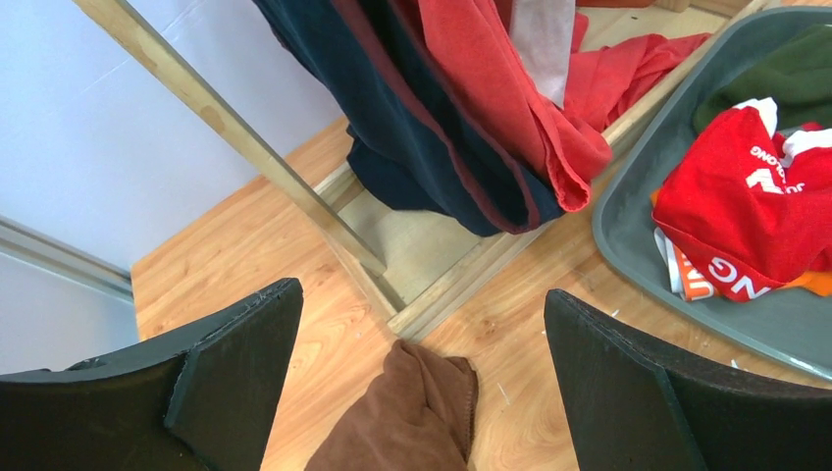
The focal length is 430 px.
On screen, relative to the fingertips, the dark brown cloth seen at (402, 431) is lower.
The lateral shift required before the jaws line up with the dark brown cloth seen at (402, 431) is 18 mm to the left.
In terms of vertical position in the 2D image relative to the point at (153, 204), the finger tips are further down.
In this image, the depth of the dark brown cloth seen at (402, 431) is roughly 364 mm.
